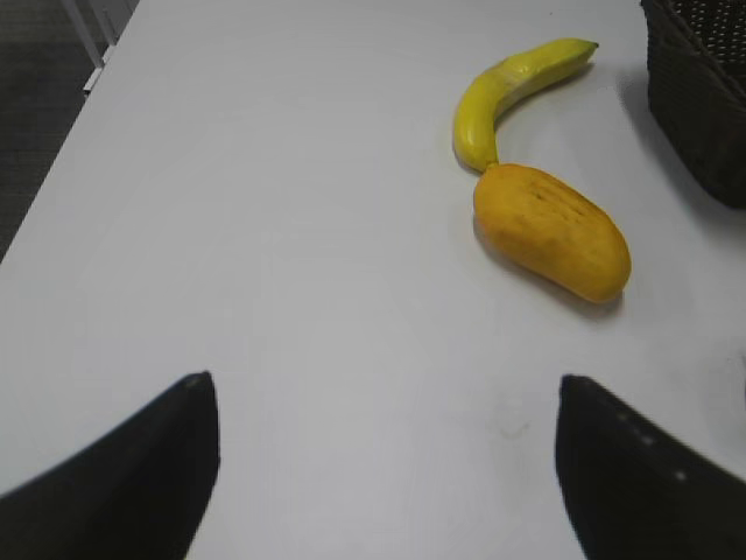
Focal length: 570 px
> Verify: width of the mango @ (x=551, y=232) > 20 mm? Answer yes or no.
yes
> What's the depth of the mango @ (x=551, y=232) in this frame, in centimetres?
approximately 35.3 cm
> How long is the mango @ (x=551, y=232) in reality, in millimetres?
approximately 109 mm
